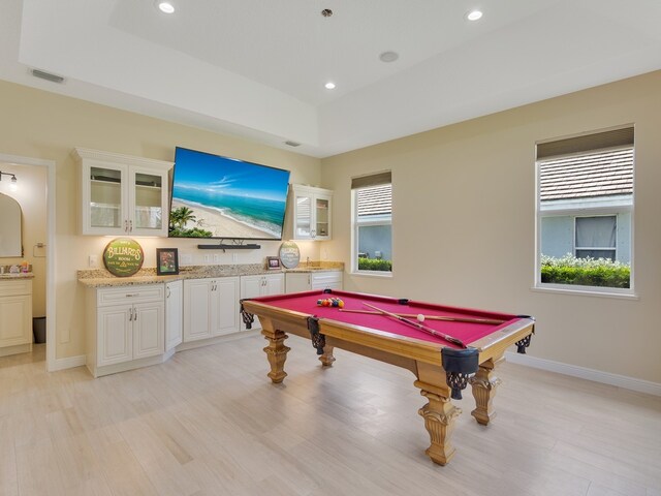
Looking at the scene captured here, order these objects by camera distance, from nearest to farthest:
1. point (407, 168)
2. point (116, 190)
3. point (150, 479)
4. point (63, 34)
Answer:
1. point (150, 479)
2. point (63, 34)
3. point (116, 190)
4. point (407, 168)

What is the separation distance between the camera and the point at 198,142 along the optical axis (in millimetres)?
4574

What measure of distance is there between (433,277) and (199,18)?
3.89 metres

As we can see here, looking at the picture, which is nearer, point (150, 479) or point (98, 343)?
point (150, 479)

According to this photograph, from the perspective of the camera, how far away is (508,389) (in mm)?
3143

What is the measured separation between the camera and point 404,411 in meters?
2.70

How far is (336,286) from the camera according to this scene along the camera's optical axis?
5734 millimetres

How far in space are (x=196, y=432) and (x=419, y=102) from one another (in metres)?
3.98

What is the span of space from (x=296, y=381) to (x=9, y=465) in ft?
6.63

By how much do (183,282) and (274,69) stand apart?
2.77 m

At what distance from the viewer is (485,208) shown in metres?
4.09

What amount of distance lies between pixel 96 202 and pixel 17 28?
1601 mm

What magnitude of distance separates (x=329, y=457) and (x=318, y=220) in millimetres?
4165

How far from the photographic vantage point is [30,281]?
13.7 ft

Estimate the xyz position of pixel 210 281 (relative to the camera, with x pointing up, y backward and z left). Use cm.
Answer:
(-43, -439, 156)

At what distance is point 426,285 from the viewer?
4680 mm

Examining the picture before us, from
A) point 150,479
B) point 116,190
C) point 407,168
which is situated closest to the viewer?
point 150,479

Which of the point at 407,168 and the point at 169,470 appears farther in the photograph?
the point at 407,168

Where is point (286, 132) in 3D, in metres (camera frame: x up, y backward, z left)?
(1.64, -4.84, 0.63)

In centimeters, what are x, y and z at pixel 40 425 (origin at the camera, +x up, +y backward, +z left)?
(-130, -248, 212)

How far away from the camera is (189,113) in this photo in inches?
158

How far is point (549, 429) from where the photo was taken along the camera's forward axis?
2449 millimetres

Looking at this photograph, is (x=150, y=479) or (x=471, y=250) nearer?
(x=150, y=479)
